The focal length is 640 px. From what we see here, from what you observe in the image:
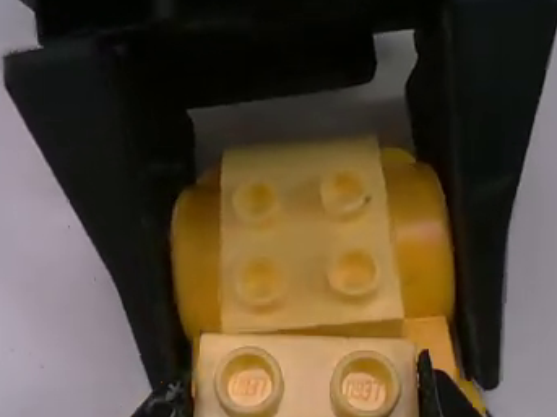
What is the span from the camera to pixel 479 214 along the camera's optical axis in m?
0.113

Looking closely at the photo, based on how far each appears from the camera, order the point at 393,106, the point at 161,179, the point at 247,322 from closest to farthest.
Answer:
the point at 247,322, the point at 161,179, the point at 393,106

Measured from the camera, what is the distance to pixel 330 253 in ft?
0.356

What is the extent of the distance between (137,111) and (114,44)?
0.013 m

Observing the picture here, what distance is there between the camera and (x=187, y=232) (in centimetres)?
11.9

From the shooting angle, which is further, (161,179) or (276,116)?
(276,116)

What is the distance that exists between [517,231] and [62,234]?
120 millimetres

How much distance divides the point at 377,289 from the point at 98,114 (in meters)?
0.056

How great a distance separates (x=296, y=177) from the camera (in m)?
0.116

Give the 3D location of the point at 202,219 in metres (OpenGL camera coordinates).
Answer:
(-0.014, -0.002, -0.119)

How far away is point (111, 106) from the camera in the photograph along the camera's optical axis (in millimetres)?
110

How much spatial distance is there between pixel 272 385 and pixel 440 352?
3.6 cm

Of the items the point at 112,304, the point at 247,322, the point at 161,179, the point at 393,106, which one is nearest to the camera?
the point at 247,322

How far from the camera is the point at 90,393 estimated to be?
0.497 feet

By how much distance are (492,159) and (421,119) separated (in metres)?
0.036

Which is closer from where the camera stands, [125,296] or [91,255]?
[125,296]

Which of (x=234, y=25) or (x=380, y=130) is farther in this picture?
(x=380, y=130)

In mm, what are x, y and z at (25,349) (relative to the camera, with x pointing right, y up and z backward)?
(-62, -35, -159)

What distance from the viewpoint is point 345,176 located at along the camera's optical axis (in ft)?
0.377

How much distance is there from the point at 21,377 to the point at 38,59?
0.084m

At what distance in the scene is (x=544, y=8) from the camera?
101 mm

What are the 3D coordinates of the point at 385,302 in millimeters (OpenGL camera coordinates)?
(18, -15, -104)

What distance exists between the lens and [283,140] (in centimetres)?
18.0
